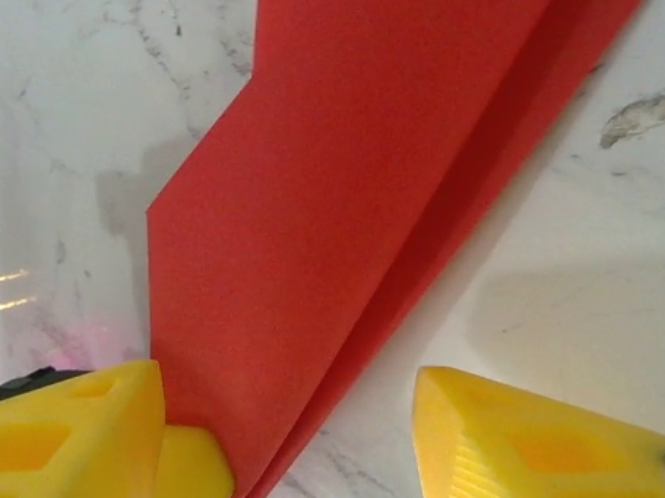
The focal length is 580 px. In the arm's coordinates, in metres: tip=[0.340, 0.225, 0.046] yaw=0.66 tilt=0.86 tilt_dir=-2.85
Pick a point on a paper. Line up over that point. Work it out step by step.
Paper: pixel (366, 148)
Going straight down, the gripper lands at: (391, 344)
Gap right in the image ~ -0.002 m
Gap up in the image ~ 0.038 m
Image right, in the arm's axes = (cos(yaw), sin(yaw)) = (cos(0.66), sin(0.66)) = (0.790, 0.613)
Image up, in the arm's axes = (-sin(yaw), cos(yaw)) = (-0.613, 0.790)
Move = gap right * image right + gap up * image up = -0.002 * (0.790, 0.613) + 0.038 * (-0.613, 0.790) = (-0.025, 0.029) m
Target = tip + move = (0.340, 0.225) + (-0.025, 0.029) = (0.315, 0.254) m
Distance to move = sqrt((-0.025)**2 + 0.029**2) = 0.038 m
Already lined up (within 0.02 m)? 0.038 >= 0.02, so no
